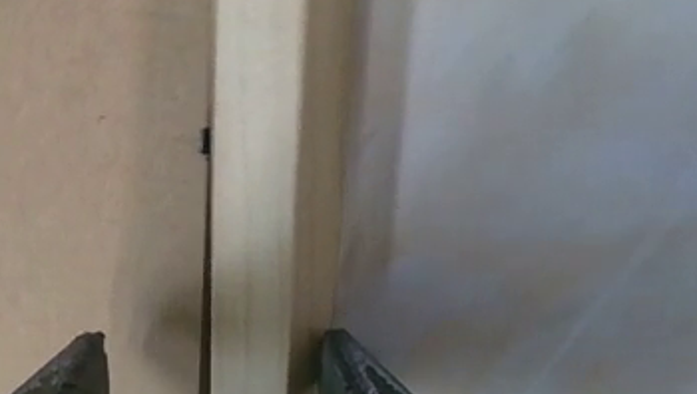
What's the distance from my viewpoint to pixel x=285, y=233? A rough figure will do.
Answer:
around 14 cm
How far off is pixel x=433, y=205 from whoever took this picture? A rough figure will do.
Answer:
around 14 cm
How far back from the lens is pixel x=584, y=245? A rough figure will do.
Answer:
around 13 cm
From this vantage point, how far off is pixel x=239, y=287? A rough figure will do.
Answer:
around 15 cm
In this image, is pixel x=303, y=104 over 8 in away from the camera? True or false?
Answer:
false
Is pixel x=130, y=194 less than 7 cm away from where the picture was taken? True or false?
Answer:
false
